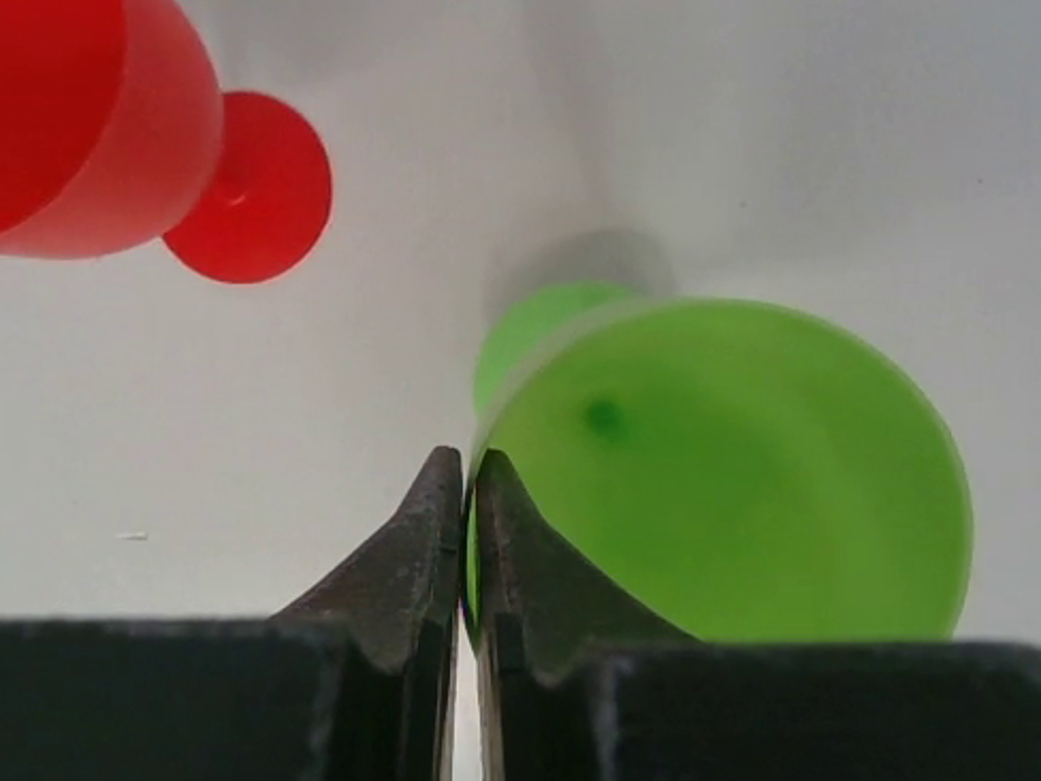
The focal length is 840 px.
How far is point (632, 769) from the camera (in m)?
0.031
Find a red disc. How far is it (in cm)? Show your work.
Position in the image: (261, 220)
Opposite edges: (223, 281), (296, 112)
Span in pixels = sqrt((296 - 223)**2 + (281 - 112)**2) = 184 px
Actual span ~ 7.2 cm
Distance from the camera = focal length * actual span / span in pixels = 840 * 7.2 / 184 = 32.9 cm
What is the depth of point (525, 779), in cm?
5.6
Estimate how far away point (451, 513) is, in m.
0.112
